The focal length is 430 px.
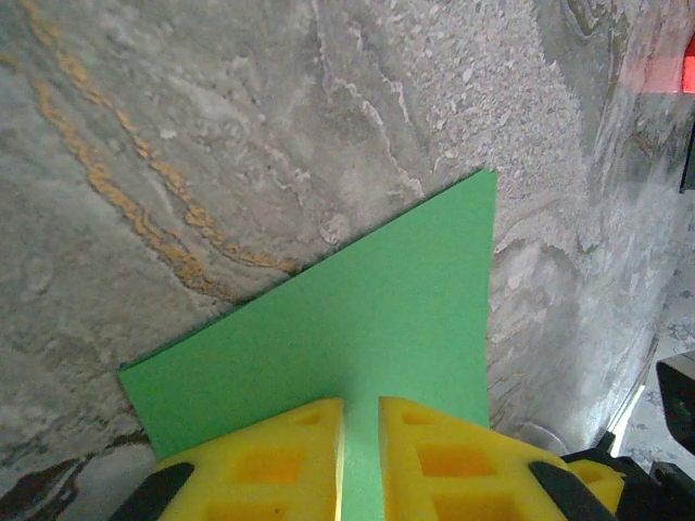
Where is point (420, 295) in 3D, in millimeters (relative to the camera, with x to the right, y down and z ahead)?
(17, 9, 106)

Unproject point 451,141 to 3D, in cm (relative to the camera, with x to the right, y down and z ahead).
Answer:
(2.3, -2.7, 9.8)

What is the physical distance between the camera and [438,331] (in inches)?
4.59

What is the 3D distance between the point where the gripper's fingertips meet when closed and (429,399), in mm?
38

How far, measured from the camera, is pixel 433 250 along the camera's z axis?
0.104 meters

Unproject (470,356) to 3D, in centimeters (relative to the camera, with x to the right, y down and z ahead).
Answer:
(3.8, 3.1, 13.7)

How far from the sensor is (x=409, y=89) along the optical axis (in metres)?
0.082

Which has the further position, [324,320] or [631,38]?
[631,38]

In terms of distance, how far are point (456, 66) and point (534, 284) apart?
10.2cm

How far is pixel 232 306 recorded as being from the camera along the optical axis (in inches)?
2.64

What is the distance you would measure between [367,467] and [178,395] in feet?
0.205

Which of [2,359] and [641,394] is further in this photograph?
[641,394]

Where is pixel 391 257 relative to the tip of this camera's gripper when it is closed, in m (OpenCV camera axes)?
(0.007, -0.036, 0.000)

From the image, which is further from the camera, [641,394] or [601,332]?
[641,394]

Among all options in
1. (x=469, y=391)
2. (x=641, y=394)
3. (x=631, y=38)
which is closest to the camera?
(x=469, y=391)

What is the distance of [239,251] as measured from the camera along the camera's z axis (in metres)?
0.065

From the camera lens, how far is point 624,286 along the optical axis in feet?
0.987

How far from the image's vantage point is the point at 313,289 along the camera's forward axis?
3.09 inches

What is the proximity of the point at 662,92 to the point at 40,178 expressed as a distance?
28.2 centimetres

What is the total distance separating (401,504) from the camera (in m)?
0.055

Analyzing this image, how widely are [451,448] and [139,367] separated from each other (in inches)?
1.98

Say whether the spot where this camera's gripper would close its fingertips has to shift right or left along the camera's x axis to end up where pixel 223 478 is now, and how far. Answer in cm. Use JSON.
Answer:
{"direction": "left", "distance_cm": 2.0}

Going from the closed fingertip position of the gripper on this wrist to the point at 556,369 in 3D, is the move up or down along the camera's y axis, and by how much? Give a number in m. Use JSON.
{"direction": "down", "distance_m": 0.023}

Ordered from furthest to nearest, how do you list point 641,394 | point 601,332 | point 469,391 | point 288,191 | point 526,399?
point 641,394, point 601,332, point 526,399, point 469,391, point 288,191

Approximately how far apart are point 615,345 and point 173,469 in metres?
0.371

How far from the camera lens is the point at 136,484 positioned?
63mm

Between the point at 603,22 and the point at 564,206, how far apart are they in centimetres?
6.3
